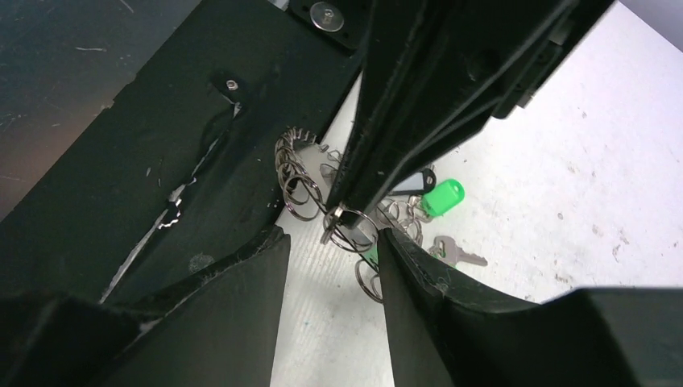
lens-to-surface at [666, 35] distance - 518 millimetres.
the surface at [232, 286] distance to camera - 84 millimetres.
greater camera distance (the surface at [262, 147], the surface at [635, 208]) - The surface at [635, 208].
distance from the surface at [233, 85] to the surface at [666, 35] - 642 millimetres.
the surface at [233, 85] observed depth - 263 millimetres.
